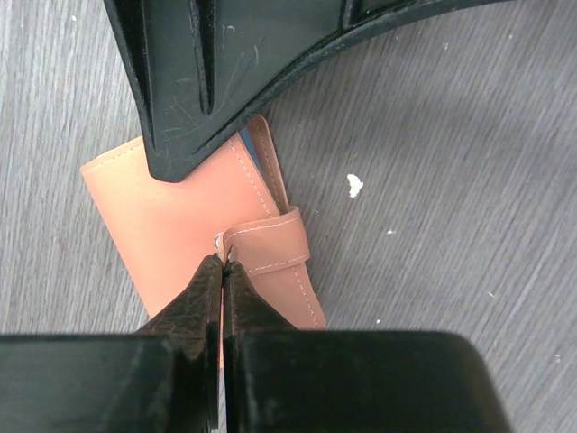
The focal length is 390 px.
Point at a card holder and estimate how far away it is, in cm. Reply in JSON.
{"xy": [223, 212], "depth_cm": 14.8}
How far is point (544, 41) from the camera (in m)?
0.146
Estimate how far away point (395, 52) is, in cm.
15.2
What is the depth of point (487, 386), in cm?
3.2
